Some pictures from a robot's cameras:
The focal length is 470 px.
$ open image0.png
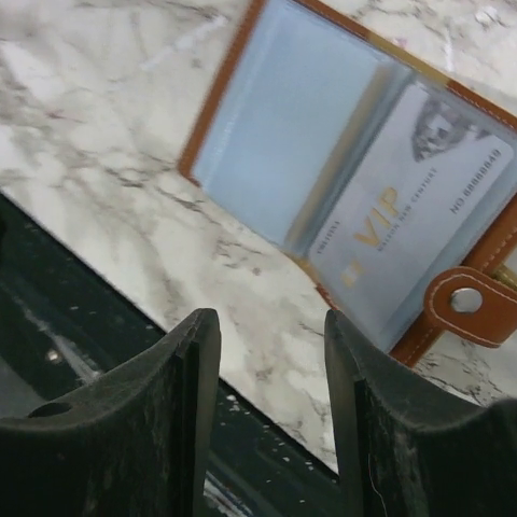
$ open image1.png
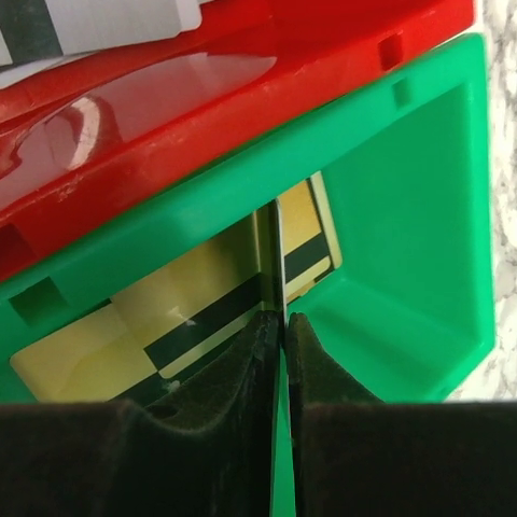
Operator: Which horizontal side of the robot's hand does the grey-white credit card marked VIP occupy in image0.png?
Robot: Right
